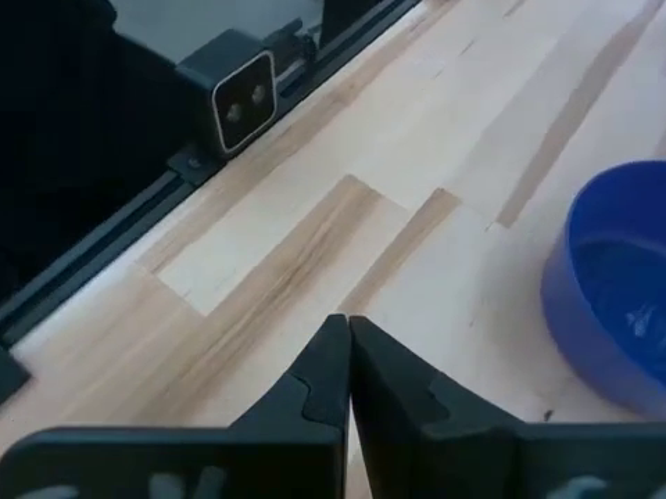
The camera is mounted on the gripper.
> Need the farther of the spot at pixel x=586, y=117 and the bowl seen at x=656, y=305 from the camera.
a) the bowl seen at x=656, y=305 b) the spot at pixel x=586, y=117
b
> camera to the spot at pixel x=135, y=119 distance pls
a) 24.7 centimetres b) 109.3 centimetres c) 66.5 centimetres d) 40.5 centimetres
a
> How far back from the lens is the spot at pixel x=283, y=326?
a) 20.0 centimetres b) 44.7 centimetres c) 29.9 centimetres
a
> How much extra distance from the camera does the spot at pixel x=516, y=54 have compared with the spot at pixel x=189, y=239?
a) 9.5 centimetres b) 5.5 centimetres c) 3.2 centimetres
a
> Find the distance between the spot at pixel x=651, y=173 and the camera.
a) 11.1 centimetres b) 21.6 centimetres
b
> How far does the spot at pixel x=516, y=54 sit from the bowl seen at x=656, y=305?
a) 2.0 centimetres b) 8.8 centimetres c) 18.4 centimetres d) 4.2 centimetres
c
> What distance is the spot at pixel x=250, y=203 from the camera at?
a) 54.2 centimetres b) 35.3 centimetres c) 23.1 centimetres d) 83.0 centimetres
c
